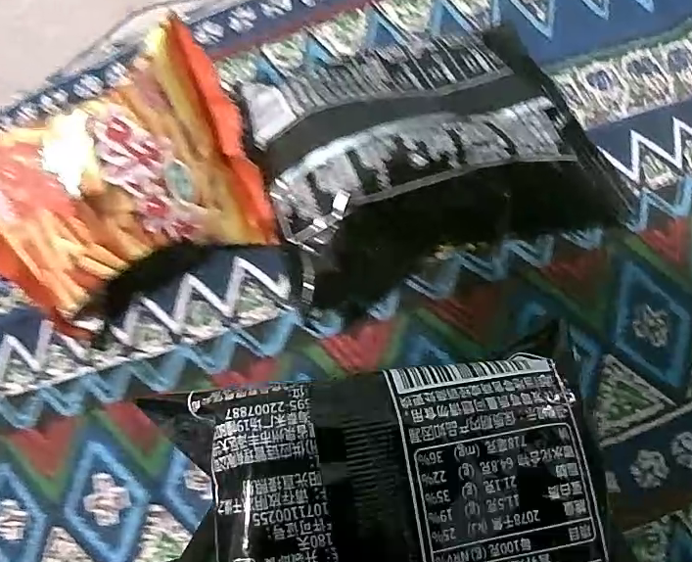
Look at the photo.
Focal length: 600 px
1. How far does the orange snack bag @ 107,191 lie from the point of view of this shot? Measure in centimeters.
Looks like 15.5 cm.
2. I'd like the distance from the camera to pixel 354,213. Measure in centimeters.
Its depth is about 15.3 cm.
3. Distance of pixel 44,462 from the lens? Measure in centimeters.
17.0 cm, roughly.
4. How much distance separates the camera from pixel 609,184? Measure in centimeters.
It's roughly 16.9 cm from the lens.
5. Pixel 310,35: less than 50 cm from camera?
yes
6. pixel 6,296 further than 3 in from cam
yes
